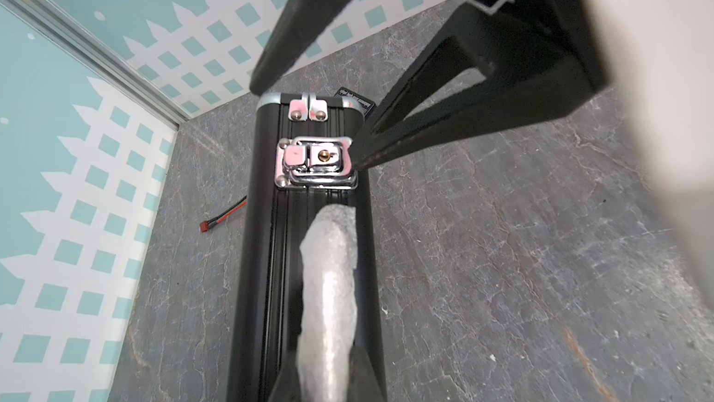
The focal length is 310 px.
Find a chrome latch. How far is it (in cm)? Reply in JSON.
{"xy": [313, 162], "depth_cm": 14.7}
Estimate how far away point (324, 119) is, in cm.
16.7
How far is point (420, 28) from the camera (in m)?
0.437
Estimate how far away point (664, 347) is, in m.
0.210
